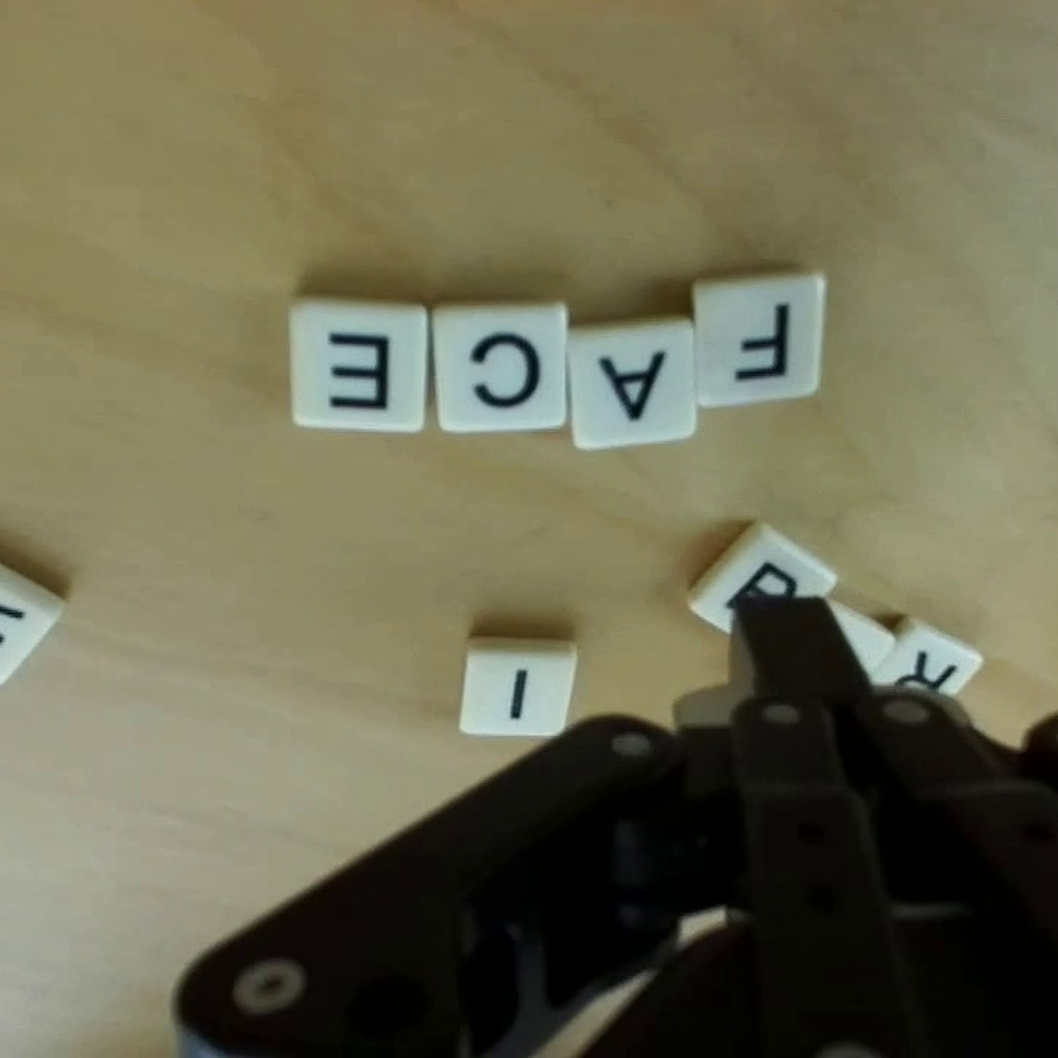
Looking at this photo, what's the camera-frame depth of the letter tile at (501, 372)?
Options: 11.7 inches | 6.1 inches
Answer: 6.1 inches
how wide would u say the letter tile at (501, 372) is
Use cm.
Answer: 1.9 centimeters.
